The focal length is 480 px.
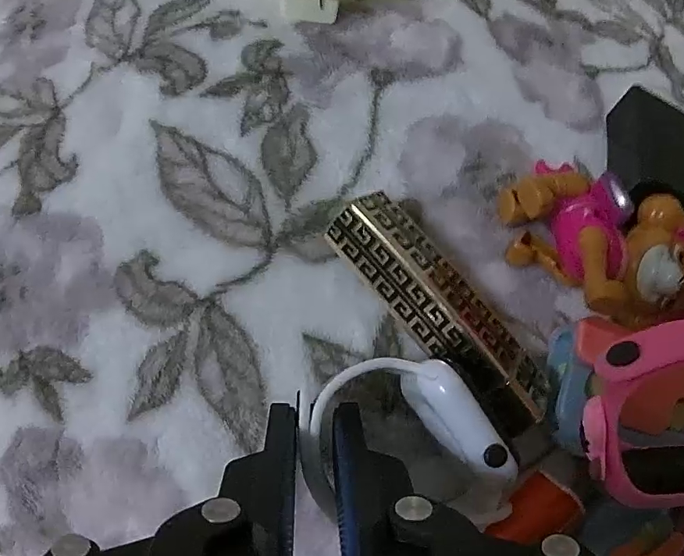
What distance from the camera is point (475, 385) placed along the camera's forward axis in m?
0.121

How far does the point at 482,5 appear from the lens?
18.6 centimetres

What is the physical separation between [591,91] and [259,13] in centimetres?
14.4

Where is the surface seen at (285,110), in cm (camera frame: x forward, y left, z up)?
(15.9, 1.9, 5.8)

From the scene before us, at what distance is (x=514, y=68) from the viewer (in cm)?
17.6

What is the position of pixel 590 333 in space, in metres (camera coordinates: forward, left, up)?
(0.125, -0.072, -0.015)

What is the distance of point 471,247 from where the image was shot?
0.151m

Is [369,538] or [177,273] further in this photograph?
[177,273]

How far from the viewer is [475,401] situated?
4.21 inches

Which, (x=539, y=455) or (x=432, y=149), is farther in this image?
(x=432, y=149)

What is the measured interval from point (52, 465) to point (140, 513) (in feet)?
0.103

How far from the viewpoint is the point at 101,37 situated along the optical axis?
16.3cm

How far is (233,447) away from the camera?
4.97 inches

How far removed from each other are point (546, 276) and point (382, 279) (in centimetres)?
6.1

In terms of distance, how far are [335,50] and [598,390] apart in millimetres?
149

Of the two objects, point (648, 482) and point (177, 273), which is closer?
point (648, 482)

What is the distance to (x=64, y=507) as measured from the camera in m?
0.114

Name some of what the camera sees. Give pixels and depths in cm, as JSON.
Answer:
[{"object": "gold patterned box", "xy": [435, 297], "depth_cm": 12.3}, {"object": "white smartwatch", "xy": [466, 422], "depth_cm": 10.4}, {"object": "floral blanket", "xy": [37, 196], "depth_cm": 14.1}]
